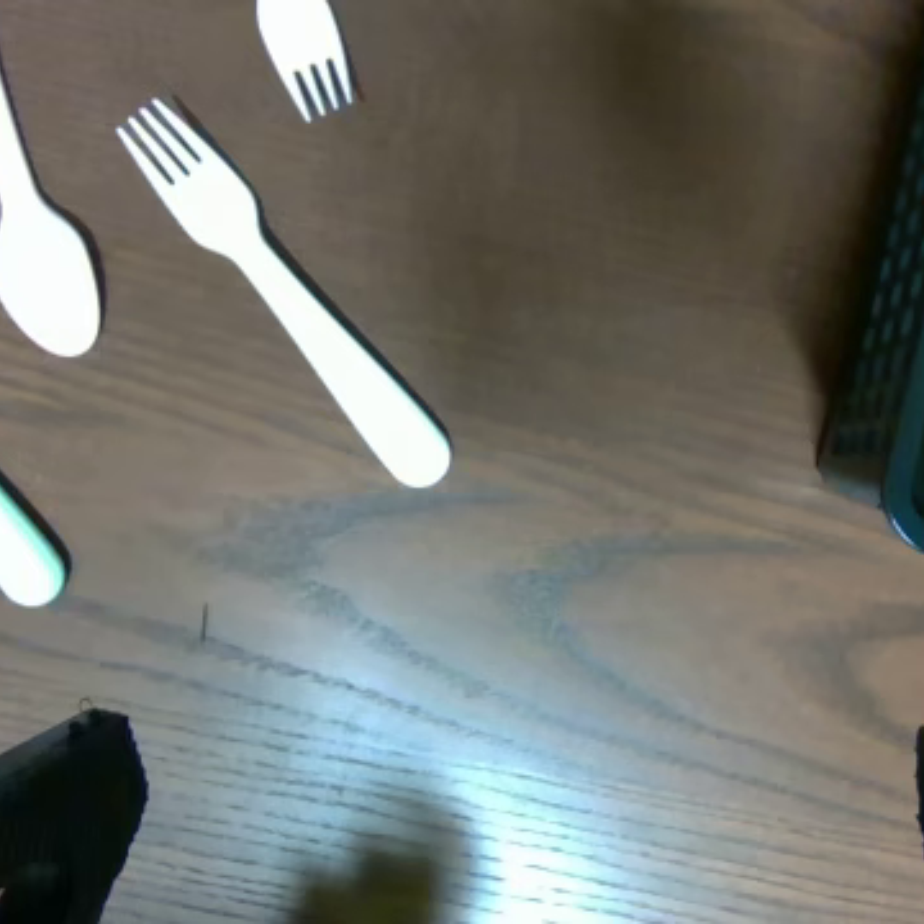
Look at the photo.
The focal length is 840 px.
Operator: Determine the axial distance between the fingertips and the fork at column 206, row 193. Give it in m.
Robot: 0.232 meters along the approach axis.
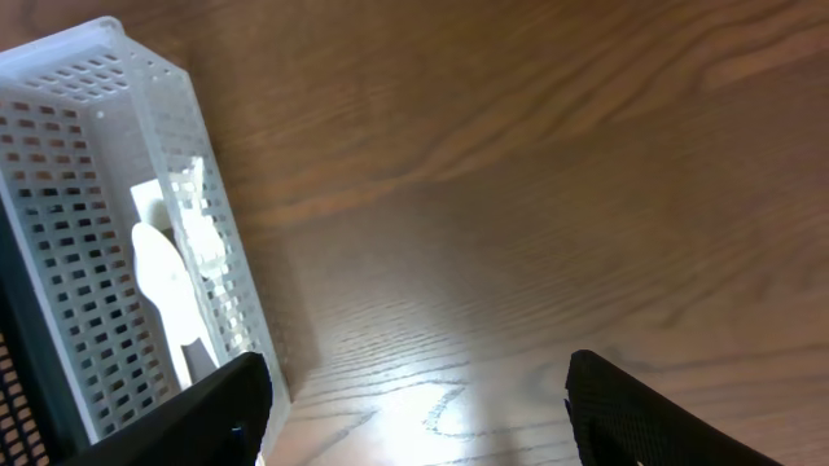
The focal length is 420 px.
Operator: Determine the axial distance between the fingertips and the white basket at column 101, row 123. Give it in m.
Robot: 0.304 meters along the approach axis.
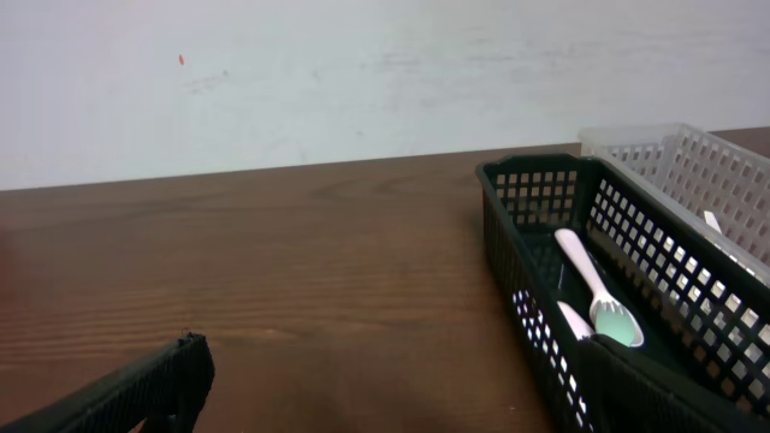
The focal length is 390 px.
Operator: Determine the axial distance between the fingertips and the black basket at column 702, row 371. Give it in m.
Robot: 0.115 meters along the approach axis.
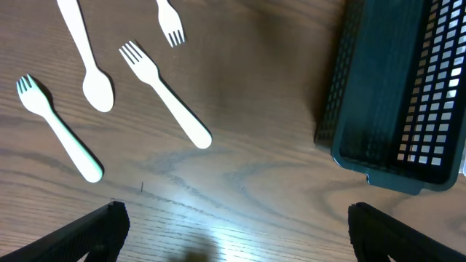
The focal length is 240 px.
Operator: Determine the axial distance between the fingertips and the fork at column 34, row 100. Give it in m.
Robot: 0.201 meters along the approach axis.
